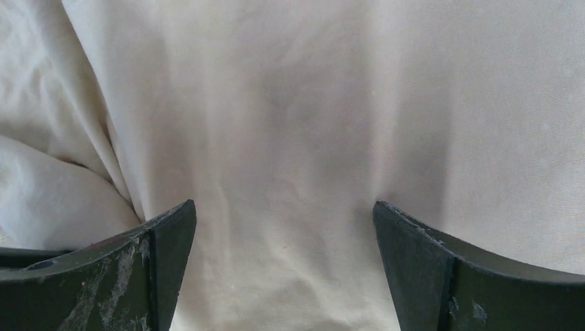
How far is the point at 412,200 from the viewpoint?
146 millimetres

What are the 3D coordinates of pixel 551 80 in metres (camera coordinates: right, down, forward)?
(0.109, -0.037, 0.124)

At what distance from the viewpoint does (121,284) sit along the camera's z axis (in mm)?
83

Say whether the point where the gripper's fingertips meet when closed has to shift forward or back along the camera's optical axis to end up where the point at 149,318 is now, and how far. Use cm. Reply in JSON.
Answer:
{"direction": "back", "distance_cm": 5.0}

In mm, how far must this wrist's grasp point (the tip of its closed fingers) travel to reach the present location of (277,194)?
19

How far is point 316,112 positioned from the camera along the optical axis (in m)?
0.155

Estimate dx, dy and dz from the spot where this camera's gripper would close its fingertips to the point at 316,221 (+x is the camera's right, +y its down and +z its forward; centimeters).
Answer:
(1.7, 0.9, 1.3)

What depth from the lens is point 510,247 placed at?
135 mm

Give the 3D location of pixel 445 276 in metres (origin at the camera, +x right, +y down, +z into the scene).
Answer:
(0.043, 0.031, 0.083)

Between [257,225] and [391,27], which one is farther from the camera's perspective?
[257,225]

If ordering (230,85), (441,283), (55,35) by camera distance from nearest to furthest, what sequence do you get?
(441,283) < (230,85) < (55,35)

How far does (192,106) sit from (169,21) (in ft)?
0.171

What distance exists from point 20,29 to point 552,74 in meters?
0.324

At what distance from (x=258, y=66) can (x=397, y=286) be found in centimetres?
12.7

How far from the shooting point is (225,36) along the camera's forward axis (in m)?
0.166

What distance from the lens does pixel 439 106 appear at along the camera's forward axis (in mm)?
138

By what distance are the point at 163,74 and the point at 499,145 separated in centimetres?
18.4

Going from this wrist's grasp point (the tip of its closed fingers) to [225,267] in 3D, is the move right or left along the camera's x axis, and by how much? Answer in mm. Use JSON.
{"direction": "left", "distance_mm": 38}

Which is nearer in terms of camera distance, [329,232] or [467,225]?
[467,225]

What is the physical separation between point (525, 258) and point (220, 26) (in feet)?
0.630

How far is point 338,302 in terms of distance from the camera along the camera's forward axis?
0.163m

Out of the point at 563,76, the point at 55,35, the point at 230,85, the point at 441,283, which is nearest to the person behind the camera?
the point at 441,283

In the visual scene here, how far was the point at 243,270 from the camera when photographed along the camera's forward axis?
17.9 cm

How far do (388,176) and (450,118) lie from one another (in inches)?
1.54

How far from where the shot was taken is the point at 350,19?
0.476ft

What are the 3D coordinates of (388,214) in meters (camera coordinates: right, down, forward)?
(0.042, 0.020, 0.131)
